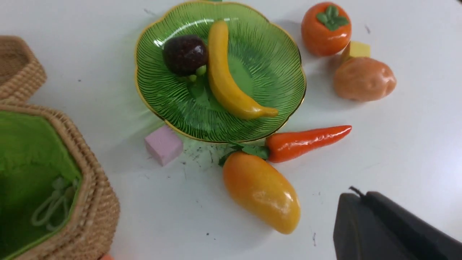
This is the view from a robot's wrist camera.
Prompt: Ignore everything else; how wide is the pink cube at (164, 143), in m? Round it. Just the number.
Response: 0.04

Prompt: how far is the banana at (238, 103) from the green plate at (264, 52) in real life
Give it in m. Round it. Just the number.
Response: 0.13

Prompt: Which is farther from the spot the photo was taken from, the pink cube at (164, 143) or the green plate at (264, 52)?
Response: green plate

Prompt: Estimate the camera's range to the banana at (238, 103). Give it in m. Round it. Just the number.
Response: 0.44

